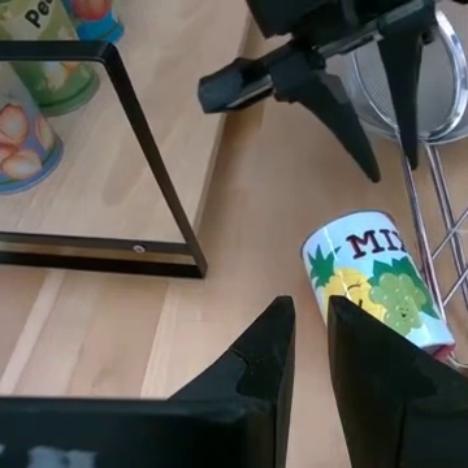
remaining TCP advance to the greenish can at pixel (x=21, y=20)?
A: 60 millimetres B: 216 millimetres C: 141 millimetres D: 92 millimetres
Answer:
B
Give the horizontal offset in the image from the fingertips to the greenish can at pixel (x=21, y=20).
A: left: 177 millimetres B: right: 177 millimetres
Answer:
A
